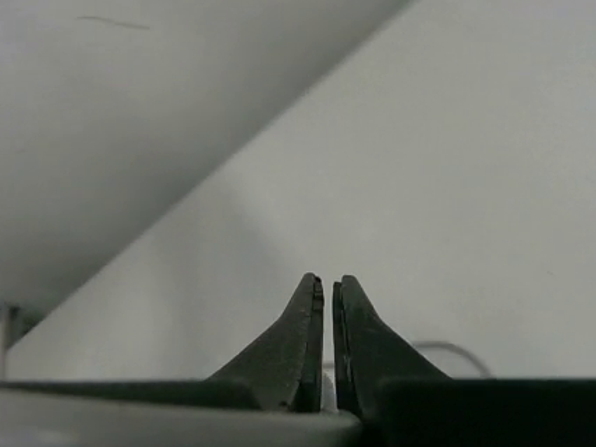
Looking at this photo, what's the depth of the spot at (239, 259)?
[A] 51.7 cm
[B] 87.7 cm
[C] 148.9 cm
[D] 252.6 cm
A
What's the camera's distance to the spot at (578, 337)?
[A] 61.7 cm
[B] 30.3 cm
B
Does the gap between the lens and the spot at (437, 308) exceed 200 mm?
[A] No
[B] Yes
B
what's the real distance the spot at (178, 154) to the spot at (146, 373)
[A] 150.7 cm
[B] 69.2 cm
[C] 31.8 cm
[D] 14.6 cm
C
